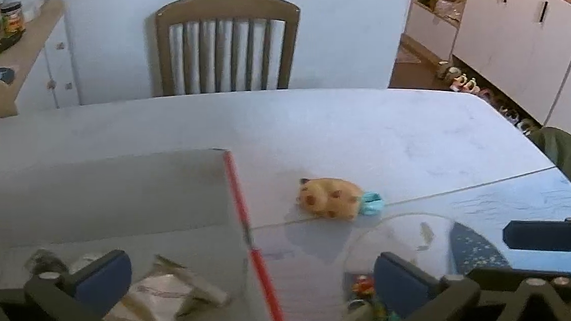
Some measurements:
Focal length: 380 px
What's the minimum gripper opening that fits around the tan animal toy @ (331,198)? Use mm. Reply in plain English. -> The width of the tan animal toy @ (331,198) is 45 mm.
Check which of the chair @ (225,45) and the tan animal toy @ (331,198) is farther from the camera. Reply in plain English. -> Of the chair @ (225,45) and the tan animal toy @ (331,198), the more distant from the viewpoint is the chair.
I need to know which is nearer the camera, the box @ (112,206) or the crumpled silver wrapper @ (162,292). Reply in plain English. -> Between the crumpled silver wrapper @ (162,292) and the box @ (112,206), the nearer to the camera turns out to be the crumpled silver wrapper.
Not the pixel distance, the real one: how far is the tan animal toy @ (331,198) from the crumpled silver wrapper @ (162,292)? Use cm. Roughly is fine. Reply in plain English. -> Measured in 3D, the distance from the tan animal toy @ (331,198) to the crumpled silver wrapper @ (162,292) is 22 cm.
